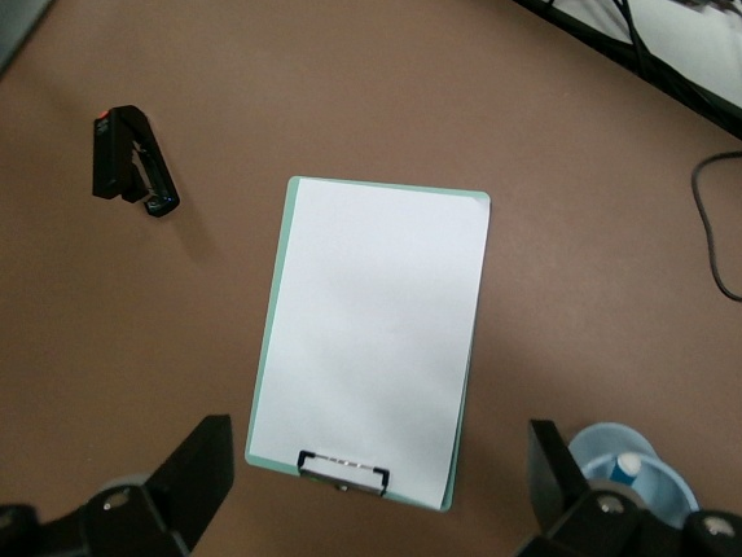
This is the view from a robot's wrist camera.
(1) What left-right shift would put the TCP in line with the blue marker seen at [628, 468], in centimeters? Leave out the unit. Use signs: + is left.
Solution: -15.3
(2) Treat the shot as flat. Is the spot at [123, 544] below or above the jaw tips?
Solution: below
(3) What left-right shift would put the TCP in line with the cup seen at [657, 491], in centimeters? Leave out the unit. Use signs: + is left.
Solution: -20.2
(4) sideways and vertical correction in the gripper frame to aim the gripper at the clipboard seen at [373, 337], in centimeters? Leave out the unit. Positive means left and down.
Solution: (+3.0, +6.9)
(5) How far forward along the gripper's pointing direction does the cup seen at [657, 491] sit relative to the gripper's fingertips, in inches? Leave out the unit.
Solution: 8.2
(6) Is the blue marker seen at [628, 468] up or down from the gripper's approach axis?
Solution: down
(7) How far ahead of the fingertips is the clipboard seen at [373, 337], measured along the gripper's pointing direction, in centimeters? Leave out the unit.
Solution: 33.5
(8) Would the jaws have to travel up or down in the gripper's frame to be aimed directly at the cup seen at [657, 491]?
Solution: down
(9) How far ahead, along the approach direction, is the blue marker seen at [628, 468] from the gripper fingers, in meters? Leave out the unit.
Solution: 0.154
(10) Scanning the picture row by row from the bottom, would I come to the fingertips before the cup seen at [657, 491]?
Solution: no
